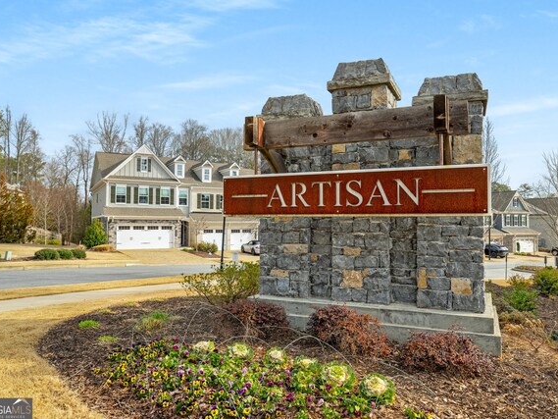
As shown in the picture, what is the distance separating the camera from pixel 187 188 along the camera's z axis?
123 feet

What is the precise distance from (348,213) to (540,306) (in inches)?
298

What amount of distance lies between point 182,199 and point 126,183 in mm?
5333

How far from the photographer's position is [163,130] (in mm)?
53224

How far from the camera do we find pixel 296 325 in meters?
6.84

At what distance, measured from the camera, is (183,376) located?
4.55 metres

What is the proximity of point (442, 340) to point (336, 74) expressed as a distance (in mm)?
4461

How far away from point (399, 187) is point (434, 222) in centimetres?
96

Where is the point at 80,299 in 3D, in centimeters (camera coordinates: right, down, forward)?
(-546, 249, 1158)

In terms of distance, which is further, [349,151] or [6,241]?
[6,241]

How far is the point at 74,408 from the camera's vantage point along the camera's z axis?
14.1 feet

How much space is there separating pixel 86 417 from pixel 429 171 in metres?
4.89

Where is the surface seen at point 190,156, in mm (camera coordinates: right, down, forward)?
(-11416, -6864, 54220)

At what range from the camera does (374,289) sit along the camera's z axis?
6.59 meters

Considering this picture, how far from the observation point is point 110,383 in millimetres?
4811

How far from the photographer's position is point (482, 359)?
5180mm

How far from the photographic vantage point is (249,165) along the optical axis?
51229mm

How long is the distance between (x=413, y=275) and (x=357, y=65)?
3.54m

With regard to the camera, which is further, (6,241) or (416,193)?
(6,241)

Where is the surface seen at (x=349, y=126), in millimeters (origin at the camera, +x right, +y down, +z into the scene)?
(1079, -1272, 6360)

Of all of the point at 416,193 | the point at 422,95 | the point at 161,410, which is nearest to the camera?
the point at 161,410

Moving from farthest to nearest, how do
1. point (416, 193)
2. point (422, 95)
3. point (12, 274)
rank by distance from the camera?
point (12, 274) → point (422, 95) → point (416, 193)

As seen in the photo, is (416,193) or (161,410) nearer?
(161,410)
